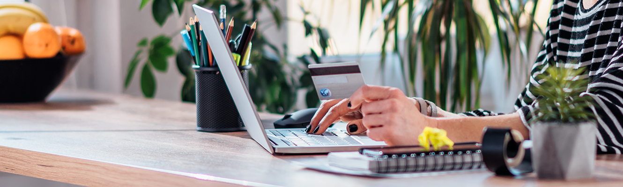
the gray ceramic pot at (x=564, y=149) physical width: 6.8 cm
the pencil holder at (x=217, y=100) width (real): 9.0 cm
